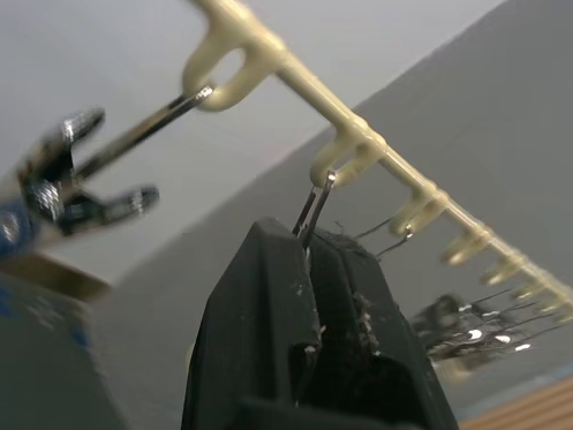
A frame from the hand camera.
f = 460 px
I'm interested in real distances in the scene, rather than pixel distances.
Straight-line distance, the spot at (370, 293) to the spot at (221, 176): 91.4 cm.
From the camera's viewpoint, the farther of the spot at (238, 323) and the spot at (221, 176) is the spot at (221, 176).
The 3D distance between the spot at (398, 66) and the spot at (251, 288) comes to 88.6 cm.
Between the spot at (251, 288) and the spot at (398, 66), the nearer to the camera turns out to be the spot at (251, 288).
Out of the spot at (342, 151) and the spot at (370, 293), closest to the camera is the spot at (370, 293).
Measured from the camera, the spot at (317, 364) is 7.0 cm away.
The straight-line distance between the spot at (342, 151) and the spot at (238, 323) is 8.8 cm.
